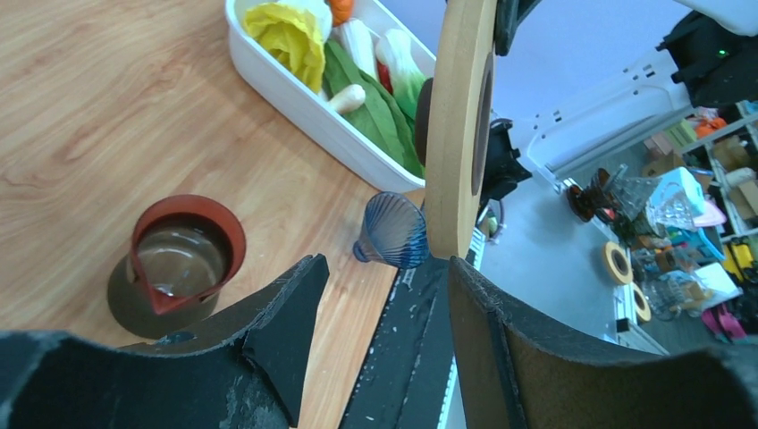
Does reaching the round wooden disc at pixel (461, 88) mean moving the hand left or right?
[1] left
[2] right
-> [2]
How far forward of the tool tip is the round wooden disc at pixel (461, 88), along the tool axis?
[1] 3 cm
[2] 2 cm
-> [1]
